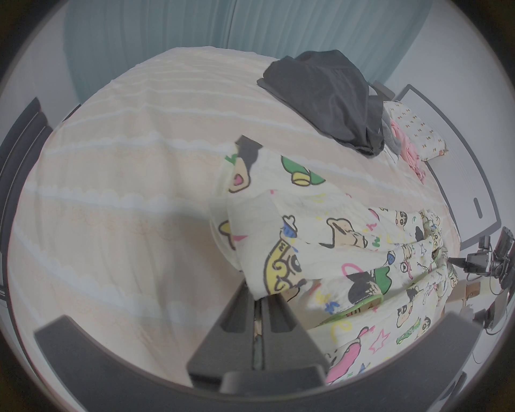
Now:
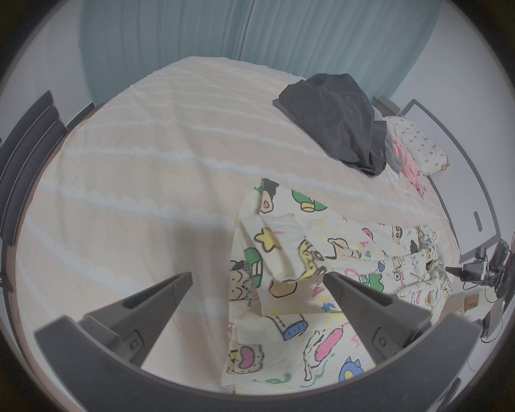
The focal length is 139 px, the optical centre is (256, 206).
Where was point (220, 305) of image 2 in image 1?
[185, 311]
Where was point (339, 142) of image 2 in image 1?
[331, 117]
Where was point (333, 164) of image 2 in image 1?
[325, 142]
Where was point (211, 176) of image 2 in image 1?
[177, 158]
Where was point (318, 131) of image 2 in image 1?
[306, 107]
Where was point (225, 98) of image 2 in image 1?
[205, 81]
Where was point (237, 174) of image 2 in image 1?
[208, 154]
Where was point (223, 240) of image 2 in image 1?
[186, 231]
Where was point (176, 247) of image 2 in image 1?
[134, 241]
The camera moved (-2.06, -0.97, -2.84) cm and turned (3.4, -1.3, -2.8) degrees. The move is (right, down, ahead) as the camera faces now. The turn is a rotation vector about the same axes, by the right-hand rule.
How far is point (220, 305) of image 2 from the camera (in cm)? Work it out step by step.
Match in image 1: (185, 311)
Lens distortion: too large to triangulate
Depth ≈ 9.8 cm
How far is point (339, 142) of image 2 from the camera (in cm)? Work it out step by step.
Match in image 1: (331, 117)
Lens distortion: too large to triangulate
Depth ≈ 22.9 cm
